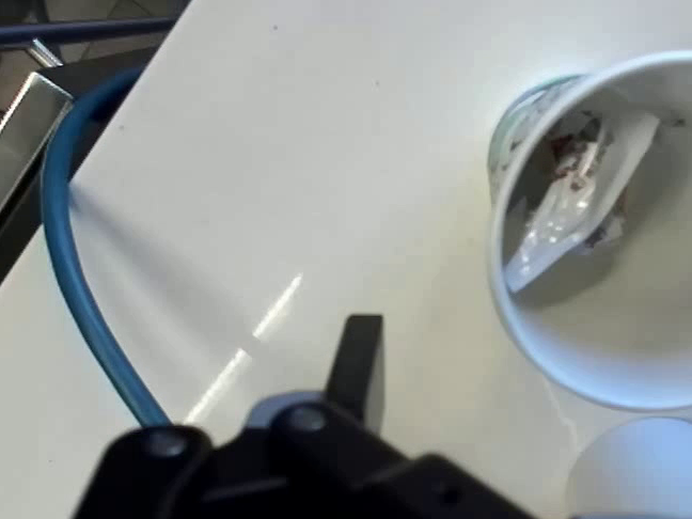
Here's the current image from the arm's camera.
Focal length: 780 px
The camera is separated from the point at [632, 113] by 20 centimetres.
The camera is separated from the point at [184, 148] by 29 centimetres.
The camera is separated from the point at [304, 34] by 28 centimetres.
